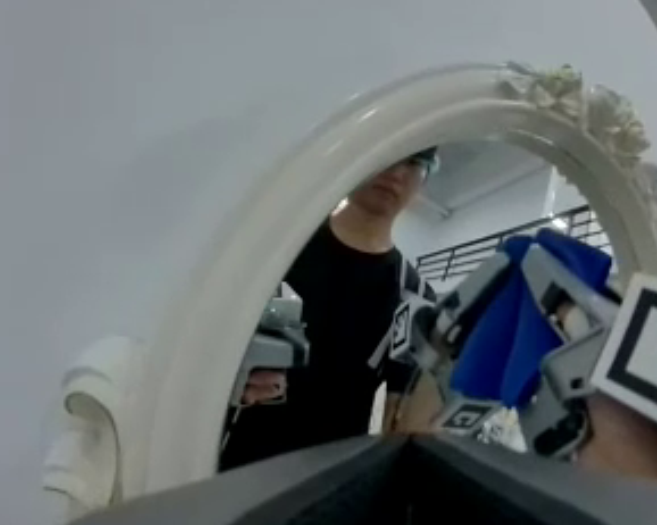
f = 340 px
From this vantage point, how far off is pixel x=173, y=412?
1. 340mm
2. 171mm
2.
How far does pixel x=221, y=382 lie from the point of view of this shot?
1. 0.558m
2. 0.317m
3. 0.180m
3.
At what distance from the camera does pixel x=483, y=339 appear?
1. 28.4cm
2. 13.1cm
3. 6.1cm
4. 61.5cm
1.
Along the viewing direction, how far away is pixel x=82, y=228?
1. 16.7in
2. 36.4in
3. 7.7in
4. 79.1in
3.
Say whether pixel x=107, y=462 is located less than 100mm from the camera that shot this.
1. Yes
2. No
2.
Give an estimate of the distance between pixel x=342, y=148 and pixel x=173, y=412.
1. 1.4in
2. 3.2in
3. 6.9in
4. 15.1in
3.
